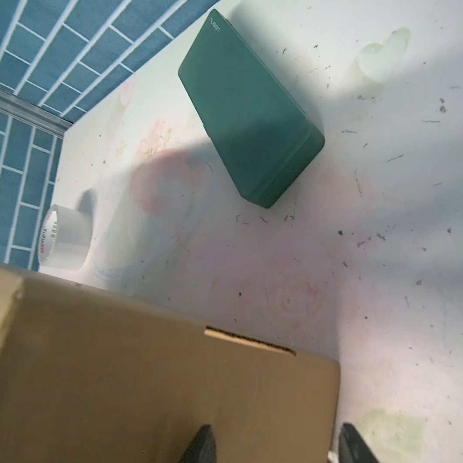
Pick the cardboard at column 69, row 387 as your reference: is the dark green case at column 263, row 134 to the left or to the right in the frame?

right

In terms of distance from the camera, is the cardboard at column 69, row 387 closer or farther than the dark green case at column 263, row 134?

closer

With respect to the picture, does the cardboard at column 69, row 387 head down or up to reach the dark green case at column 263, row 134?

up

